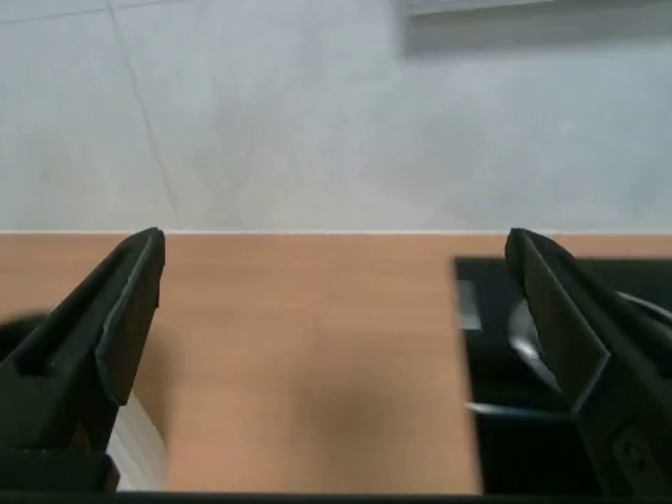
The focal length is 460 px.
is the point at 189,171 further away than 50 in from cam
no

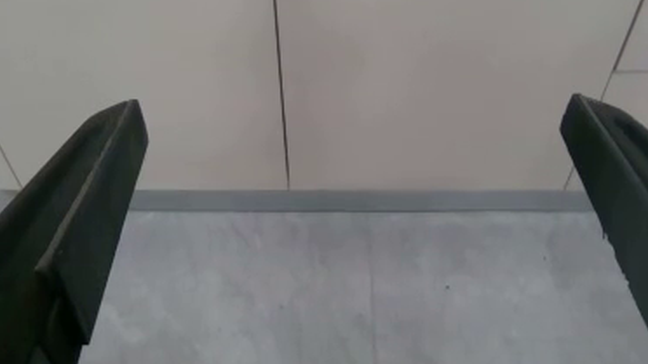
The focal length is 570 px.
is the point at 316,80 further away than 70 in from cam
no

